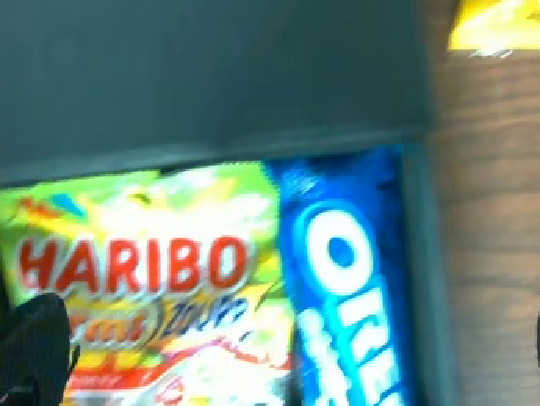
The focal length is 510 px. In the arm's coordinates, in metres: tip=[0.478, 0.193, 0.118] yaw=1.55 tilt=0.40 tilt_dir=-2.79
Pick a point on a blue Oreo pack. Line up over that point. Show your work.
Blue Oreo pack: pixel (340, 190)
Where the gripper would land: (334, 235)
Error right in the image ≈ 0.002 m
Error up in the image ≈ 0.016 m
Image right, in the arm's axes = (cos(yaw), sin(yaw)) = (cos(1.55), sin(1.55)) = (0.021, 1.000)
Image up, in the arm's axes = (-sin(yaw), cos(yaw)) = (-1.000, 0.021)
Move = error right × image right + error up × image up = 0.002 × (0.021, 1.000) + 0.016 × (-1.000, 0.021) = (-0.016, 0.002) m
New position = tip + move = (0.478, 0.193) + (-0.016, 0.002) = (0.462, 0.195) m
Length of the move = √((-0.016)² + 0.002²) = 0.016 m
Lined up to begin with (within 0.02 m)? 0.016 < 0.02, so yes
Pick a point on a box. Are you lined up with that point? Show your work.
Box: pixel (146, 18)
Where the gripper would land: (334, 235)
Error right in the image ≈ -0.058 m
Error up in the image ≈ 0.072 m
Image right, in the arm's axes = (cos(yaw), sin(yaw)) = (cos(1.55), sin(1.55)) = (0.021, 1.000)
Image up, in the arm's axes = (-sin(yaw), cos(yaw)) = (-1.000, 0.021)
Move = error right × image right + error up × image up = -0.058 × (0.021, 1.000) + 0.072 × (-1.000, 0.021) = (-0.073, -0.056) m
New position = tip + move = (0.478, 0.193) + (-0.073, -0.056) = (0.405, 0.137) m
Length of the move = √((-0.073)² + (-0.056)²) = 0.092 m
Lined up (within 0.02 m)? 0.092 ≥ 0.02, so no
